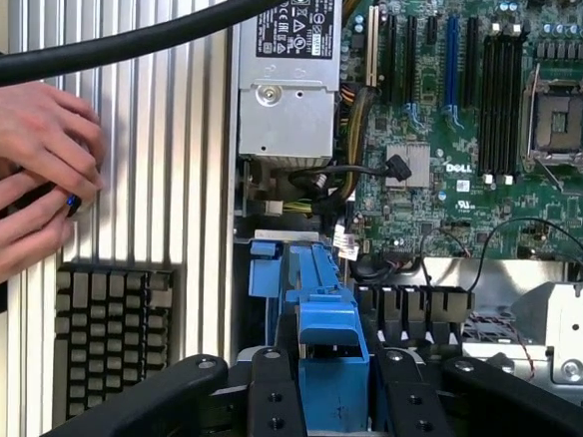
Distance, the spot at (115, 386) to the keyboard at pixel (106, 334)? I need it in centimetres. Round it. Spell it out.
five centimetres
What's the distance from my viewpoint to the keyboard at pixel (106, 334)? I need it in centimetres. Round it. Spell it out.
forty-one centimetres
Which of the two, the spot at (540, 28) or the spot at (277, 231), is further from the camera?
the spot at (540, 28)
